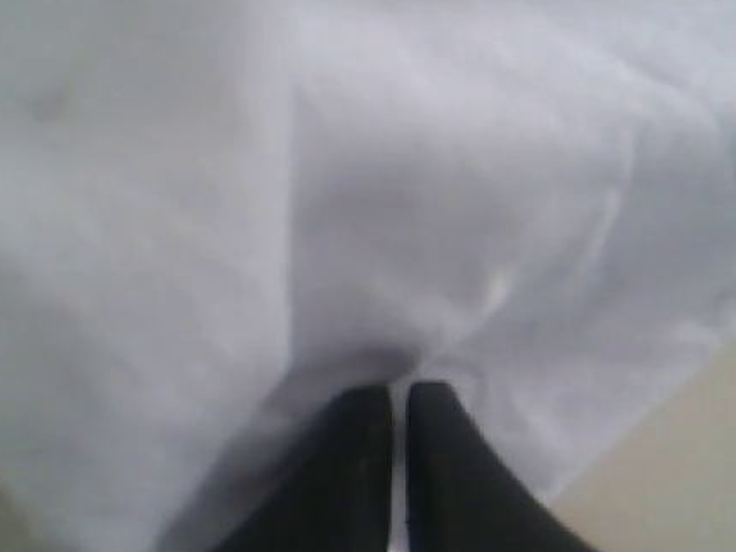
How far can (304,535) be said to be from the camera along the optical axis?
0.078m

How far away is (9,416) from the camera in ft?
0.370

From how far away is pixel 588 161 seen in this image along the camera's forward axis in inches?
5.44

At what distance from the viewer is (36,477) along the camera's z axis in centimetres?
11.6

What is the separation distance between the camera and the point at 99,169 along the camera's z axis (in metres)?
0.113

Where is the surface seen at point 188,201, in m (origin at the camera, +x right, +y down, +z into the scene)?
(-0.025, -0.010, 0.117)

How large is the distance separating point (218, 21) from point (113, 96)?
0.056 feet

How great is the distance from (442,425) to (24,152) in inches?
2.48

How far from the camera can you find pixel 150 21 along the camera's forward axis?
4.34 inches

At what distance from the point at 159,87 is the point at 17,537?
0.062 metres

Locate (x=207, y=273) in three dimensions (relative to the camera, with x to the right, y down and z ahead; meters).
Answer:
(-0.023, 0.000, 0.120)

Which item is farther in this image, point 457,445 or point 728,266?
point 728,266

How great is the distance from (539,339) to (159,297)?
6.4cm

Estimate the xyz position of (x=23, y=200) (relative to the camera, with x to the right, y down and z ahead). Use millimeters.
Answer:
(-44, -10, 109)

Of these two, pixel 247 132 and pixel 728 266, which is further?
pixel 728 266

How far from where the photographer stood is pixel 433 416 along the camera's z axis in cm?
10.9

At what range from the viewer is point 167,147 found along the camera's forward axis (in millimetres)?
115

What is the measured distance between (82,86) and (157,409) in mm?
45

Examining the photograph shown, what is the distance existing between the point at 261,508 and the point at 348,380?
0.158ft

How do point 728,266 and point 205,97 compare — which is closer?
point 205,97

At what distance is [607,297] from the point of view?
0.146 m
